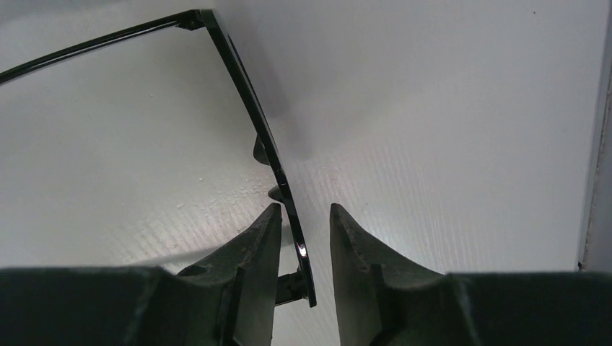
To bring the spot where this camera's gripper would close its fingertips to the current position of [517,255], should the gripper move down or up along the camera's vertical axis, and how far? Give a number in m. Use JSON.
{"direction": "down", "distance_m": 0.048}

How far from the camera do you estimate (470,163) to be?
19.1 centimetres

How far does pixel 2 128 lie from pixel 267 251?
14.3 cm

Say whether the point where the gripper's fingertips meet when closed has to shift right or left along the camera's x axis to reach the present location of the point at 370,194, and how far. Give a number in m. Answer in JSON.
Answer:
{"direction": "right", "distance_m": 0.039}

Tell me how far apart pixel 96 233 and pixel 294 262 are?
116 mm

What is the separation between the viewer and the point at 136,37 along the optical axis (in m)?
0.131

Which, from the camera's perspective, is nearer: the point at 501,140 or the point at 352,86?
the point at 352,86

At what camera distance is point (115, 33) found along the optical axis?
0.424 feet

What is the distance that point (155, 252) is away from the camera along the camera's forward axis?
18.3 cm

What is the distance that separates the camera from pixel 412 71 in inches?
6.24

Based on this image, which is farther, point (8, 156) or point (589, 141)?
point (589, 141)

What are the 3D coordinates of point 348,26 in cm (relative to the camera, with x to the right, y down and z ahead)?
(1.9, -6.8, 14.3)

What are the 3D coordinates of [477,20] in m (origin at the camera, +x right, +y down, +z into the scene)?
(0.084, -0.076, 0.152)

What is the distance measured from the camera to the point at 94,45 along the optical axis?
0.130 metres

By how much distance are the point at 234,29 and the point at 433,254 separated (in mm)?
194

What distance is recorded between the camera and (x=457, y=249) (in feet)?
0.743

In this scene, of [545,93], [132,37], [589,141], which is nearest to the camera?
[132,37]

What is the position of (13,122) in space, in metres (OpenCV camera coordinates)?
(-0.133, -0.023, 0.138)

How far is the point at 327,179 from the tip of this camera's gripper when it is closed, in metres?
0.035

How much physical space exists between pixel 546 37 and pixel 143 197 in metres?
0.231

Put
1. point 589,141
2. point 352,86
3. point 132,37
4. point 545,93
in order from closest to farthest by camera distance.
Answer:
point 132,37, point 352,86, point 545,93, point 589,141

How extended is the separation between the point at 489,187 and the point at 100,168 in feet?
0.754

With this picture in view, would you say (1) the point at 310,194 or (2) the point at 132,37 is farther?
(1) the point at 310,194

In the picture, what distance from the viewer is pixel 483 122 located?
180 millimetres

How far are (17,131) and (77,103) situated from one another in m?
0.031

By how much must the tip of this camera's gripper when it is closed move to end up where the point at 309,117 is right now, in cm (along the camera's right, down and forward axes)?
(0.2, -4.6, 1.1)

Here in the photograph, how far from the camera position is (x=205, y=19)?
13.1cm
